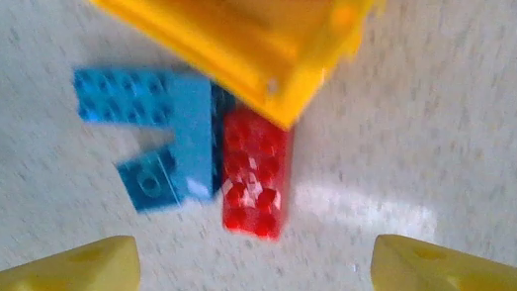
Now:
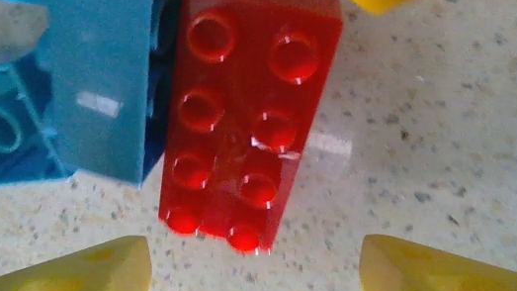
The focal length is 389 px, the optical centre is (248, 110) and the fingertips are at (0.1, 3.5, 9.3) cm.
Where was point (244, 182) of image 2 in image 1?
[257, 201]
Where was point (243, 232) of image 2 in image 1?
[260, 227]
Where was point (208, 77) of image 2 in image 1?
[236, 155]
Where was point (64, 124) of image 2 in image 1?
[180, 179]
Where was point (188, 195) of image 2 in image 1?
[234, 210]
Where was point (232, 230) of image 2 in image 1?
[256, 227]
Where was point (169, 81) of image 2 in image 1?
[222, 158]
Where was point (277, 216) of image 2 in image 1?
[278, 219]
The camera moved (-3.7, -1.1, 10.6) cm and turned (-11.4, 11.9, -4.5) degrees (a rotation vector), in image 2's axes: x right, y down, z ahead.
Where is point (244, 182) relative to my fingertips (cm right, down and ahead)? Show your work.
Match in image 1: (257, 201)
Lens distortion: small
With the camera's turn undone = (257, 201) rotated by (11.4, -11.9, 4.5) degrees = (172, 120)
Disparity in x = 172 - 244 = -72 px
Pixels from centre = 172 - 248 = -76 px
Depth = (focal length * move right - pixels from centre * move ahead) / disparity = (389 * (-3.7) - (-76) * 10.6) / (-72) = (-1439.3 - (-805.6)) / (-72) = -633.7 / (-72) = 8.8 cm
Right of the camera = (x - centre x) * depth / focal length = (244 - 248) * 8.8 / 389 = -0.1 cm
Down from the camera = (y - centre y) * depth / focal length = (182 - 110) * 8.8 / 389 = 1.6 cm
From the fingertips = (right, down, depth) - fingertips = (-0.1, 1.6, 8.8) - (0.1, 3.5, 9.3) = (-0.2, -1.9, -0.5) cm
Is that point where the fingertips would close? no
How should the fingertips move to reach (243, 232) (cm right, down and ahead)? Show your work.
Match in image 1: (260, 227)
Lens distortion: small
With the camera's turn undone = (260, 227) rotated by (11.4, -11.9, 4.5) degrees = (173, 145)
Disparity in y = 145 - 232 = -87 px
Pixels from centre = 145 - 110 = 35 px
Depth = (focal length * move down - pixels from centre * move ahead) / disparity = (389 * (-1.1) - 35 * 10.6) / (-87) = (-427.9 - 371) / (-87) = -798.9 / (-87) = 9.2 cm
Right of the camera = (x - centre x) * depth / focal length = (243 - 248) * 9.2 / 389 = -0.1 cm
Down from the camera = (y - centre y) * depth / focal length = (232 - 110) * 9.2 / 389 = 2.9 cm
From the fingertips = (right, down, depth) - fingertips = (-0.1, 2.9, 9.2) - (0.1, 3.5, 9.3) = (-0.2, -0.6, -0.1) cm
Is that point where the fingertips would close? yes
